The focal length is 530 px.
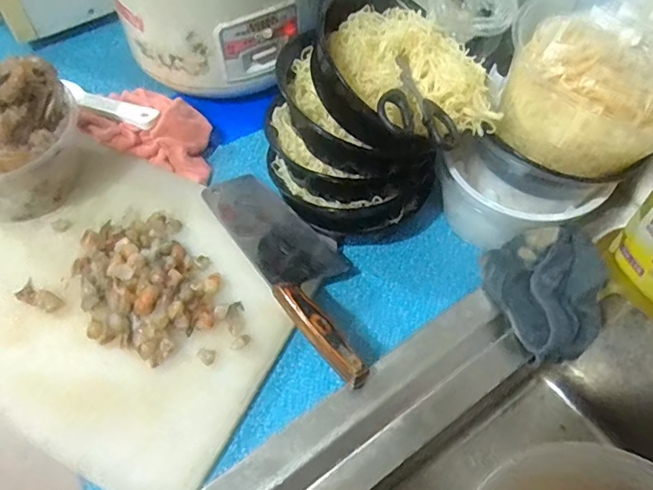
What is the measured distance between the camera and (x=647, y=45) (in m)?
0.422

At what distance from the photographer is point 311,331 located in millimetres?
449

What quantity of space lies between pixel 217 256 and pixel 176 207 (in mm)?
81

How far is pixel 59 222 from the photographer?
573 millimetres

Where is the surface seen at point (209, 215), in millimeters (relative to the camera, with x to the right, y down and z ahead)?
(-130, -33, 582)

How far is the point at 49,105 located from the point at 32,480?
92.2 cm

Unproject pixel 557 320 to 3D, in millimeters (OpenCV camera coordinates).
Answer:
(191, 62, 435)

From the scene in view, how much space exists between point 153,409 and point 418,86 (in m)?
0.360

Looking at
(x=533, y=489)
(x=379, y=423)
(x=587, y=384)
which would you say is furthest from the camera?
(x=587, y=384)

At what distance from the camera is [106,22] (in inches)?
31.28

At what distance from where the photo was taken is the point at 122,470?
16.90 inches

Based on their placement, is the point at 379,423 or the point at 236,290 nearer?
the point at 379,423

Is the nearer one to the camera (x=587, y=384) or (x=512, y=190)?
(x=512, y=190)

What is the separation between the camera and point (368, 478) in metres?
0.407

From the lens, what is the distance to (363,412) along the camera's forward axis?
43.0 centimetres

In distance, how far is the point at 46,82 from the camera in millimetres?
542

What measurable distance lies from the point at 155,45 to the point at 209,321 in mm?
353

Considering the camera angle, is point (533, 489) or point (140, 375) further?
point (140, 375)

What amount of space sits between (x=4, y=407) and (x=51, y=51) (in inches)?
20.69

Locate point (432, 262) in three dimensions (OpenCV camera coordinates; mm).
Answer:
(116, 19, 571)

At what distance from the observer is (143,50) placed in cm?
65.5

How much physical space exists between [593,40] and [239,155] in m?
0.403

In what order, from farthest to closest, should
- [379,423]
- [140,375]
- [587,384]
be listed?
[587,384] > [140,375] > [379,423]
